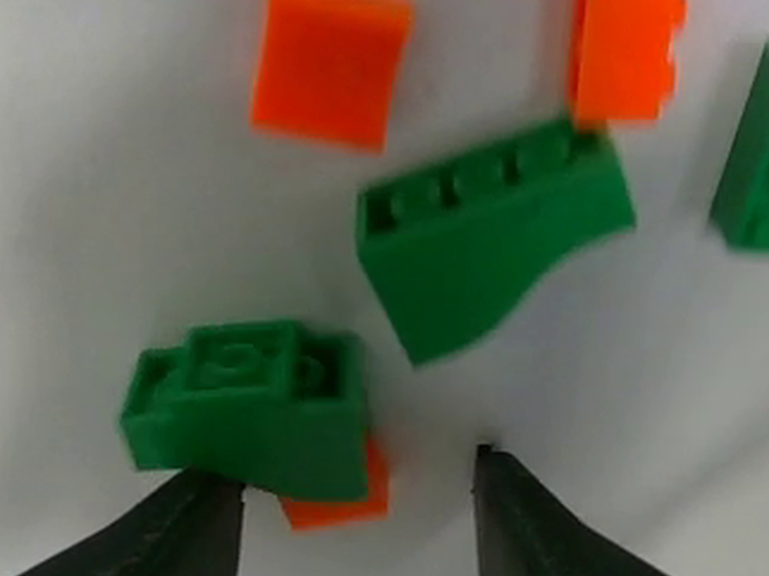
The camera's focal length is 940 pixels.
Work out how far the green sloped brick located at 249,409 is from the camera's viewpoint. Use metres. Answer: Approx. 0.124 metres
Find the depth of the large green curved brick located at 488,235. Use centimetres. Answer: Approx. 10.8 centimetres
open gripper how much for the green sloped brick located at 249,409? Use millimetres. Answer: Approx. 23 millimetres
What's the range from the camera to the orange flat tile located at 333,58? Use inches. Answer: Approx. 4.1 inches
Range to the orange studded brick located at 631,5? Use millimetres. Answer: Approx. 100 millimetres
